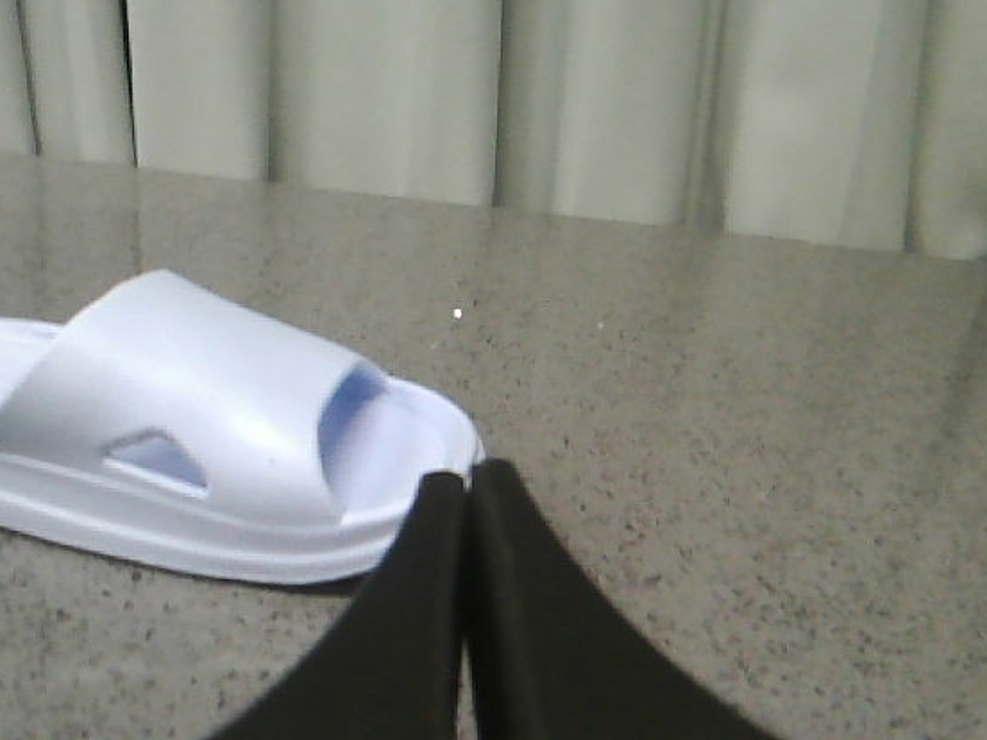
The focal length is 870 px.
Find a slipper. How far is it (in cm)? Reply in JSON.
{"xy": [179, 431], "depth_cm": 24.6}
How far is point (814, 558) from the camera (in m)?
0.283
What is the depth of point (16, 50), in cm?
62.6
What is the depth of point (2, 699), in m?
0.206
